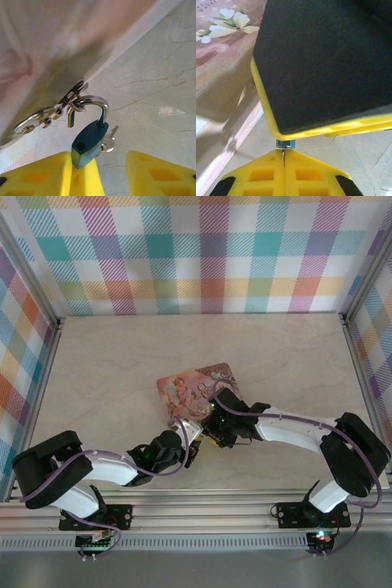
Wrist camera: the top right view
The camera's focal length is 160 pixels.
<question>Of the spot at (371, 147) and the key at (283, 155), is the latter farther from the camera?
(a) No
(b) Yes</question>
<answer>a</answer>
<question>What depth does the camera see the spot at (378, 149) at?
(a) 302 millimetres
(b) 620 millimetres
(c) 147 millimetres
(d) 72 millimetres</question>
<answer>c</answer>
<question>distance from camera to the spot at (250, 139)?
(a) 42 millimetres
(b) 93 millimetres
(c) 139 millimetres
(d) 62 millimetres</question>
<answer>c</answer>
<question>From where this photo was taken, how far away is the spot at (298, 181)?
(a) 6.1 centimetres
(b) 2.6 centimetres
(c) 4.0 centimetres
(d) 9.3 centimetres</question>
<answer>a</answer>
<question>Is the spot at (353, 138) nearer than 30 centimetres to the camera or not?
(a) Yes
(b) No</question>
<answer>a</answer>
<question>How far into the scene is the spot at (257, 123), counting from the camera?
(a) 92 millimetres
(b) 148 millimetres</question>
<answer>b</answer>
